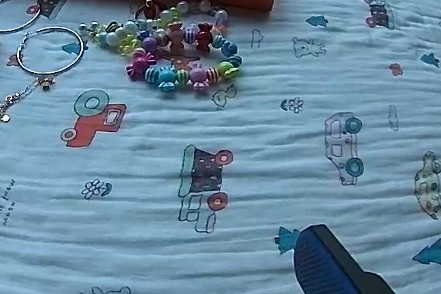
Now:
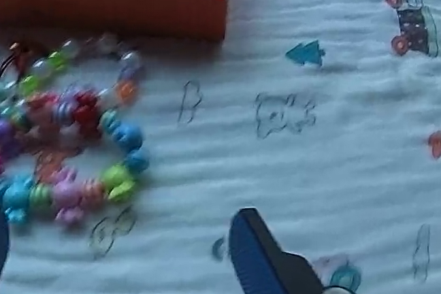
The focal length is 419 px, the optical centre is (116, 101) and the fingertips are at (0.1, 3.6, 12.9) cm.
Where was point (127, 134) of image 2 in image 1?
[231, 45]
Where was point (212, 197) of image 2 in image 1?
[276, 81]
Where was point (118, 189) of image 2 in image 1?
[230, 70]
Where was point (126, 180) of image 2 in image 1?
[232, 67]
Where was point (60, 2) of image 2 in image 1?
out of view
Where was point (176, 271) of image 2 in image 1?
[264, 115]
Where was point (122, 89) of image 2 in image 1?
[219, 28]
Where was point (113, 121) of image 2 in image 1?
[220, 40]
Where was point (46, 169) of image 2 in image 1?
[180, 65]
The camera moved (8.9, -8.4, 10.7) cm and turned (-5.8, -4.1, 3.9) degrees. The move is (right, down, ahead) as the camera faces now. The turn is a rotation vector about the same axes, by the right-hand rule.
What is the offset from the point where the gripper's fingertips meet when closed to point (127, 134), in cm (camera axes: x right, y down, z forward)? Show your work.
In image 1: (231, 45)
Lens distortion: small
Without the rotation = (231, 45) rotated by (5.8, 4.1, -3.9) degrees = (261, -10)
Shift in y = -10 - 134 = -144 px
Pixels from centre = -10 - 101 = -111 px
Depth = (focal length · move down - pixels from centre · move ahead) / shift = (419 · (-8.4) - (-111) · 10.7) / (-144) = (-3519.6 - (-1187.7)) / (-144) = -2331.9 / (-144) = 16.2 cm
Right of the camera = (x - centre x) · depth / focal length = (127 - 116) · 16.2 / 419 = 0.4 cm
Down from the camera = (y - centre y) · depth / focal length = (134 - 101) · 16.2 / 419 = 1.3 cm
From the fingertips = (right, down, depth) - fingertips = (0.4, 1.3, 16.2) - (0.1, 3.6, 12.9) = (0.3, -2.3, 3.3) cm
Between the fingers? no
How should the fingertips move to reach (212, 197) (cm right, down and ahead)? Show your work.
In image 1: (276, 81)
Lens distortion: small
Without the rotation = (276, 81) rotated by (5.8, 4.1, -3.9) degrees = (310, 24)
Shift in y = 24 - 197 = -173 px
Pixels from centre = 24 - 101 = -77 px
Depth = (focal length · move down - pixels from centre · move ahead) / shift = (419 · (-8.4) - (-77) · 10.7) / (-173) = (-3519.6 - (-823.9)) / (-173) = -2695.7 / (-173) = 15.6 cm
Right of the camera ≈ 3.7 cm
Down from the camera ≈ 3.7 cm
From the fingertips = (right, down, depth) - fingertips = (3.7, 3.7, 15.6) - (0.1, 3.6, 12.9) = (3.6, 0.1, 2.7) cm
Between the fingers? no
